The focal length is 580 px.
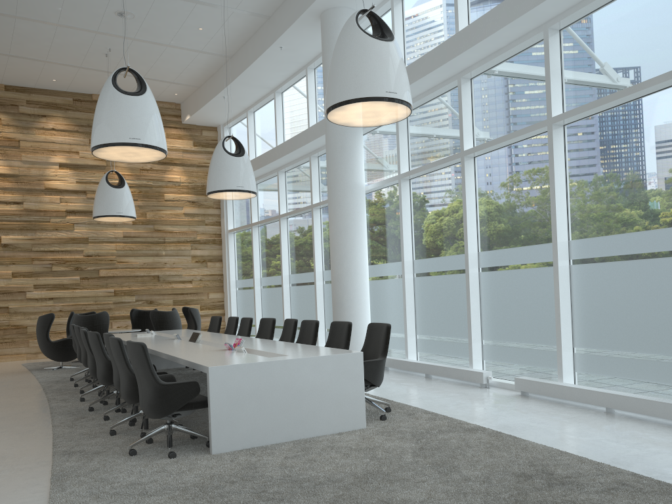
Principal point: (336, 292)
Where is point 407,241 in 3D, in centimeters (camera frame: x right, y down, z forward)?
(116, -82, 946)

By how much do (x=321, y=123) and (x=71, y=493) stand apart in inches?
334

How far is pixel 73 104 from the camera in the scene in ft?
48.5

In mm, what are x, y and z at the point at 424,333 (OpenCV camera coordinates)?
(1408, 650, 9285)

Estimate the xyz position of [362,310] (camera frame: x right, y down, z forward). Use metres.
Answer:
(0.45, 0.31, 9.88)

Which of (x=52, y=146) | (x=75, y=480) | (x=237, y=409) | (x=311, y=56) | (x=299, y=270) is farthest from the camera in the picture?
(x=52, y=146)

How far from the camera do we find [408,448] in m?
4.76

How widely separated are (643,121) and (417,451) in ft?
12.9

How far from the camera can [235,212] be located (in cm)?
1616

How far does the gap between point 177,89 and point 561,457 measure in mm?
13637

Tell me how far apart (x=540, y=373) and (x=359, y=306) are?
3.54 m

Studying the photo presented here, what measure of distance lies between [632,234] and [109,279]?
12779mm

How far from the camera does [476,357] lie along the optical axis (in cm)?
803

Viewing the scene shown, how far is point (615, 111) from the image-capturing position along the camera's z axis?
6.03 metres

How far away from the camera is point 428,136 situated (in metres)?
9.02

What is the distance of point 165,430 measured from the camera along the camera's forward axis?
505 cm

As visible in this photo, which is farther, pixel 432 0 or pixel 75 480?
pixel 432 0

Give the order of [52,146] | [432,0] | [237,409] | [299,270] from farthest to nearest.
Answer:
1. [52,146]
2. [299,270]
3. [432,0]
4. [237,409]

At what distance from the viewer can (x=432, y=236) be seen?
29.5 feet

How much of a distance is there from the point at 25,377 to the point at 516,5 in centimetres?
1007

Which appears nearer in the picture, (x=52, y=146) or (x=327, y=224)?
(x=327, y=224)

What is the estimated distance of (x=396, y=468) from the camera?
4222 mm

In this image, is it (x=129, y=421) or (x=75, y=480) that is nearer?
(x=75, y=480)
